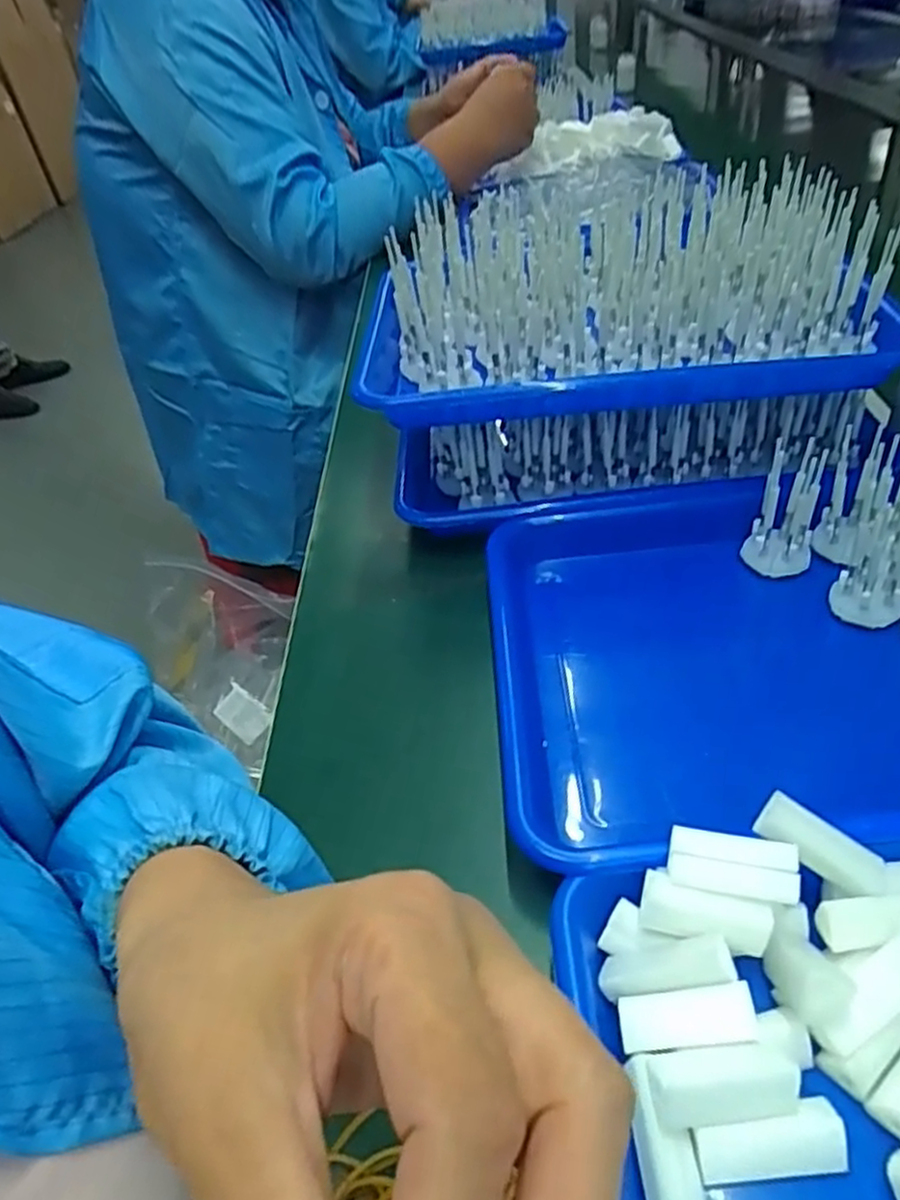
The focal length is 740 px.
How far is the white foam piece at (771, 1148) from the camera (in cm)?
23.6
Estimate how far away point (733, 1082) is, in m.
0.23
